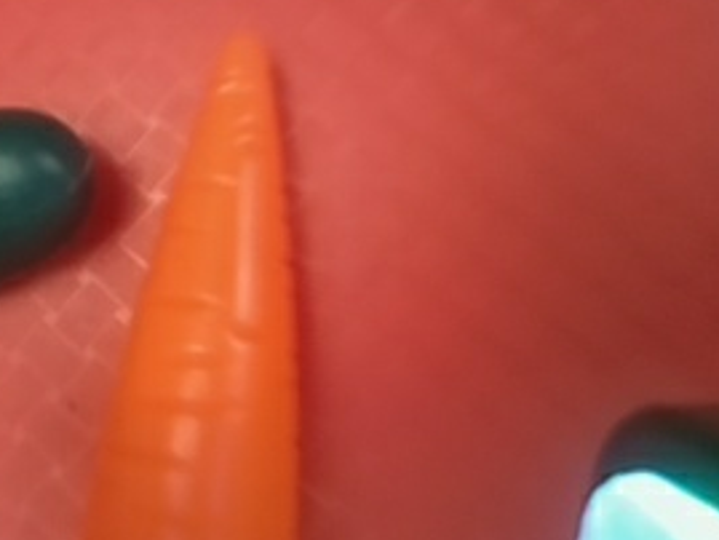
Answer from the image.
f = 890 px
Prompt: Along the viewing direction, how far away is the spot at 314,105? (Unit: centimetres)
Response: Its depth is about 13.7 centimetres.

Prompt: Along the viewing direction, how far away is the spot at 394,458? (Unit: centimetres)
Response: Estimated at 13.4 centimetres.

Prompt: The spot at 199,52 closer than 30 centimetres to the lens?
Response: yep

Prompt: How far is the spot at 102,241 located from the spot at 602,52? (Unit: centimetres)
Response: Roughly 8.3 centimetres in a straight line.

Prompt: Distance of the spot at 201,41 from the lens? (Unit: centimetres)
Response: I'd say 13.7 centimetres.

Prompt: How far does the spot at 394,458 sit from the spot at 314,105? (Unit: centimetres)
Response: Roughly 5.5 centimetres in a straight line.

